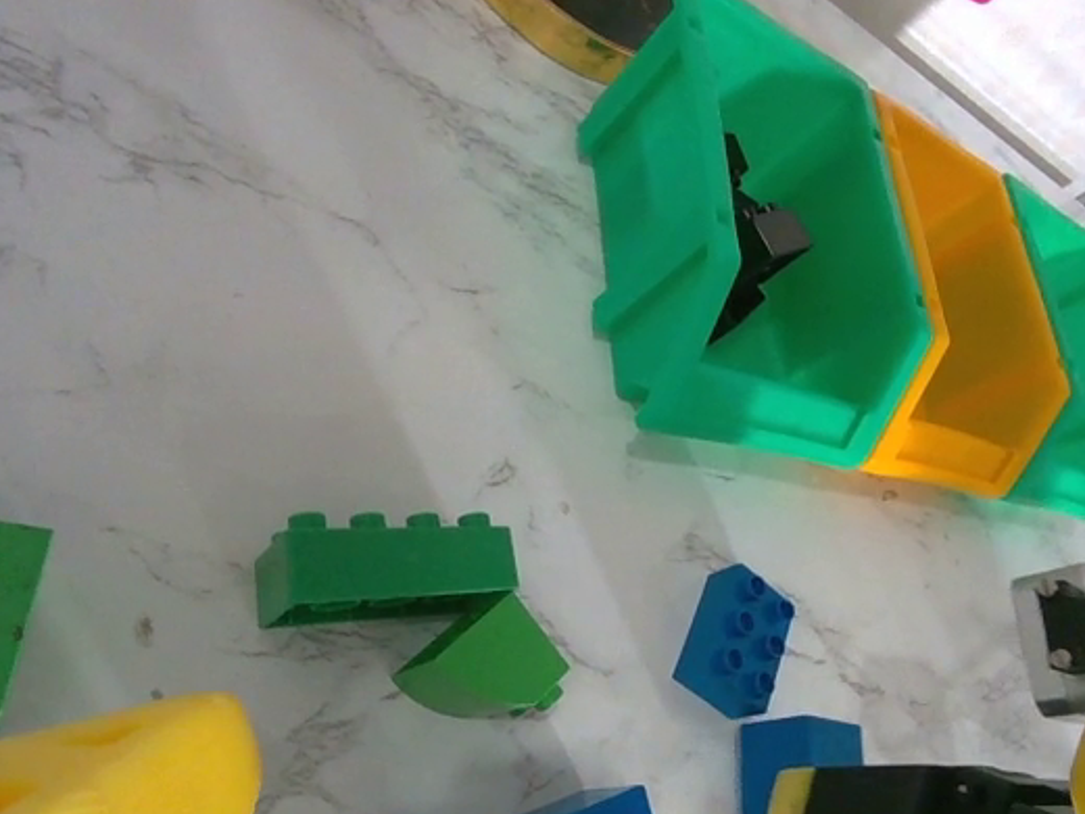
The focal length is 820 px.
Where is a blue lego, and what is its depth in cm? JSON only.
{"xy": [731, 656], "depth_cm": 29.2}
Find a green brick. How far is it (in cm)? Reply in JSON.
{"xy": [424, 568], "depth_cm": 21.9}
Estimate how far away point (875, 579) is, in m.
0.393
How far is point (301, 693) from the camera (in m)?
0.219
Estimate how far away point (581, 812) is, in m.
0.223
